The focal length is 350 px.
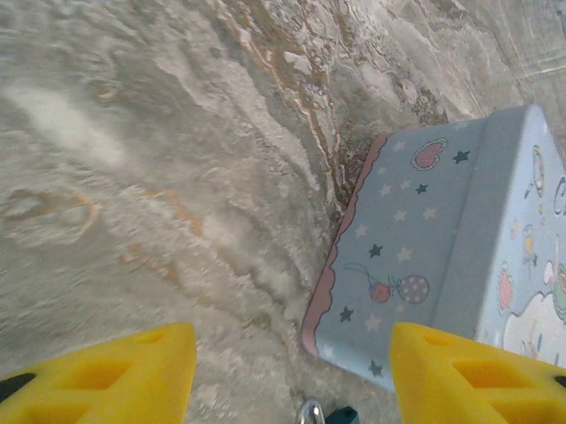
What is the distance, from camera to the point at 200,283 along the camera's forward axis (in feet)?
0.42

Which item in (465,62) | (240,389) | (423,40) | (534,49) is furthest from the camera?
(534,49)

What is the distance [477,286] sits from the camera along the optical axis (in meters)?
0.11

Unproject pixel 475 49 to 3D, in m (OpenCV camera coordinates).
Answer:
(0.159, -0.132, 0.280)

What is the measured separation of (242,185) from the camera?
0.14 meters

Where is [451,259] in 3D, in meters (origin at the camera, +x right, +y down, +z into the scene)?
(0.060, 0.017, 0.122)

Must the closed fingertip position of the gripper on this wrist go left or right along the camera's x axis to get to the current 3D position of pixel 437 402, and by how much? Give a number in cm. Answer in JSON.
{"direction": "right", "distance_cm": 2.8}

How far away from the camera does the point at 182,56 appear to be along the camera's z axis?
0.401 ft

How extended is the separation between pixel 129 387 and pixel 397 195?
0.420 ft

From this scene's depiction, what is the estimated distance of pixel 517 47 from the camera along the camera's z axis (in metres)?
0.34

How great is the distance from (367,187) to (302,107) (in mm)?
50

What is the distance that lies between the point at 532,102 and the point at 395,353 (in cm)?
41.1

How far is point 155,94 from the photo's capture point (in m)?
0.12

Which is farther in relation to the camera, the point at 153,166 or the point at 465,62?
the point at 465,62

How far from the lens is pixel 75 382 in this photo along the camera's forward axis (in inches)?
2.60

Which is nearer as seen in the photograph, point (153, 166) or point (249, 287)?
point (153, 166)

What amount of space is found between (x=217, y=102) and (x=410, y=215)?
9.0 centimetres

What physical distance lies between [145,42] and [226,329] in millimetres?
108

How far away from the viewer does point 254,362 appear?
0.484 ft

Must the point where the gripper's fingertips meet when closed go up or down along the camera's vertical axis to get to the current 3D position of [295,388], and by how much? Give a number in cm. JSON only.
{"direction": "down", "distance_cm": 4.9}

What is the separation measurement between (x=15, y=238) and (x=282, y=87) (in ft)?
0.37

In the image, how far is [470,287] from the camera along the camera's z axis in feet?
0.37

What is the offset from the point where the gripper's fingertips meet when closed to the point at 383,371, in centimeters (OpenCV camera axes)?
(3.4, 2.2, 3.0)

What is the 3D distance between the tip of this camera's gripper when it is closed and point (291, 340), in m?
0.07

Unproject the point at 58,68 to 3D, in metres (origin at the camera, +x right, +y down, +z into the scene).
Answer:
(-0.064, -0.041, 0.099)

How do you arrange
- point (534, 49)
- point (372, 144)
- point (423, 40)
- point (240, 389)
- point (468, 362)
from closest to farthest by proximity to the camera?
point (468, 362)
point (240, 389)
point (372, 144)
point (423, 40)
point (534, 49)

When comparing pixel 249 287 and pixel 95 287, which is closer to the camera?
pixel 95 287
